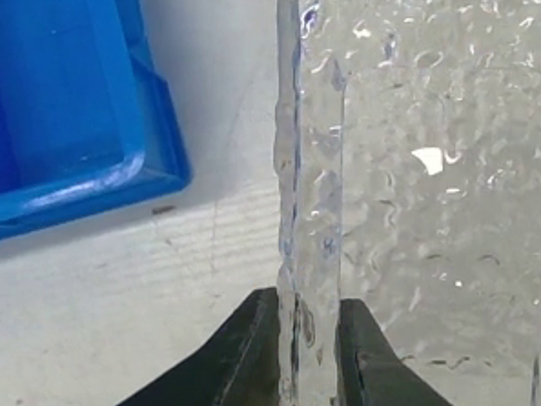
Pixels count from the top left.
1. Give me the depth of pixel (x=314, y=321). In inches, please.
The camera is 4.9 in from pixel (x=314, y=321).
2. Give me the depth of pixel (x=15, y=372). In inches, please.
The camera is 14.8 in from pixel (x=15, y=372).
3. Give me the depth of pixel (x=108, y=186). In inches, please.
The camera is 11.3 in from pixel (x=108, y=186).
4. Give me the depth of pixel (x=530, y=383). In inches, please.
The camera is 5.0 in from pixel (x=530, y=383).
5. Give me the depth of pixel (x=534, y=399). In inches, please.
The camera is 5.0 in from pixel (x=534, y=399).
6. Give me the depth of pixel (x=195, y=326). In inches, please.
The camera is 14.3 in from pixel (x=195, y=326).
